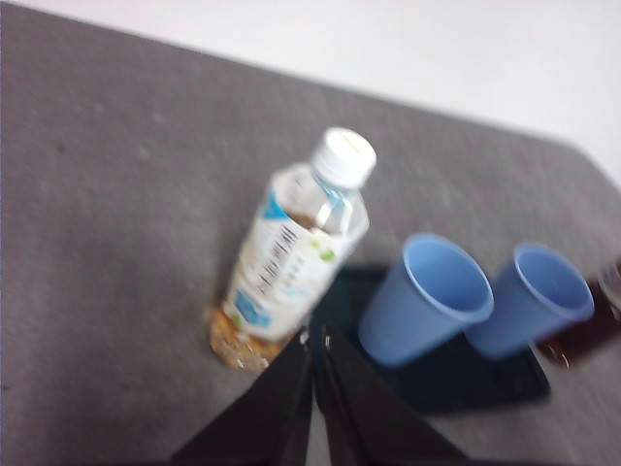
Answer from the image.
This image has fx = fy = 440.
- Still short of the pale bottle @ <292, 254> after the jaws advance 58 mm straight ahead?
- yep
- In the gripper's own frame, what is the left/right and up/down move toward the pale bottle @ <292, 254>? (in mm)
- You'd move 16 mm to the left and 33 mm down.
